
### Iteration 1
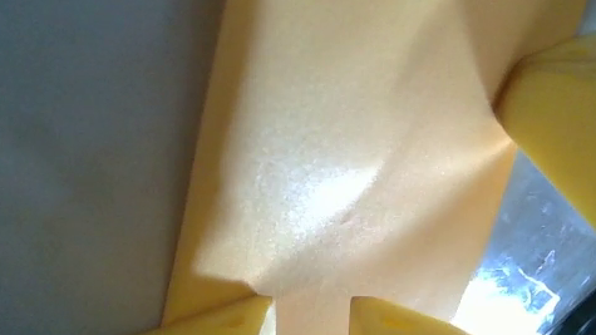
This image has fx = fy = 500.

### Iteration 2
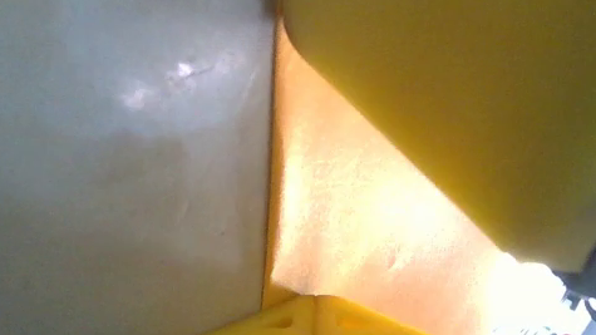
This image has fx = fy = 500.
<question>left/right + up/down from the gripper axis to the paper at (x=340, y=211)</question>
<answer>0.5 centimeters right and 2.4 centimeters up, roughly.</answer>

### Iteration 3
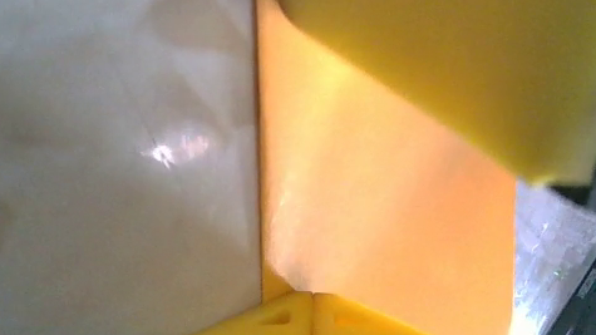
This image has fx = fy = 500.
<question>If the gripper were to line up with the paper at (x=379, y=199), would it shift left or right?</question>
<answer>That's right.</answer>

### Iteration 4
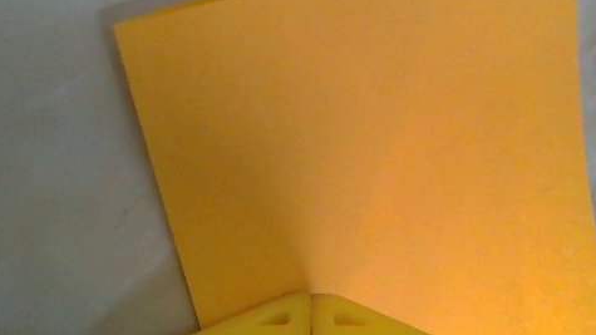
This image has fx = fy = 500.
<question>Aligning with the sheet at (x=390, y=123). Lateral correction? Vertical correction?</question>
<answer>Correction is 1.5 centimeters right and 3.4 centimeters up.</answer>
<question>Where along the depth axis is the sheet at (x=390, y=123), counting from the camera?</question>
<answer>It's about 9.2 centimeters away.</answer>
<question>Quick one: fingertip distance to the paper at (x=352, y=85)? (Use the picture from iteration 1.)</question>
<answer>About 4.7 centimeters.</answer>
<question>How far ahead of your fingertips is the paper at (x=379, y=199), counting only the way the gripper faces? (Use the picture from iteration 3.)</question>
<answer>That'd be 1.7 centimeters.</answer>
